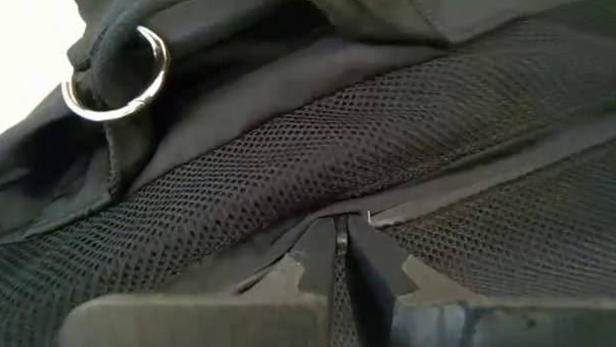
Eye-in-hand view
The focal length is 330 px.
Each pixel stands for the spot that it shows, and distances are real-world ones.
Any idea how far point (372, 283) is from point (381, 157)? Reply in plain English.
The 3D distance between point (372, 283) and point (381, 157) comes to 0.048 metres.
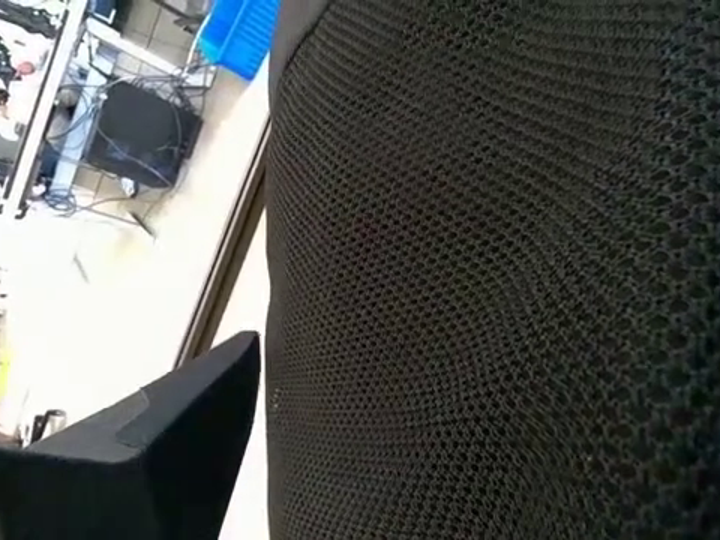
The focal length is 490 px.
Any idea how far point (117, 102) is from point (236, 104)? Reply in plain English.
The 3D distance between point (117, 102) and point (236, 104) comes to 0.692 metres.
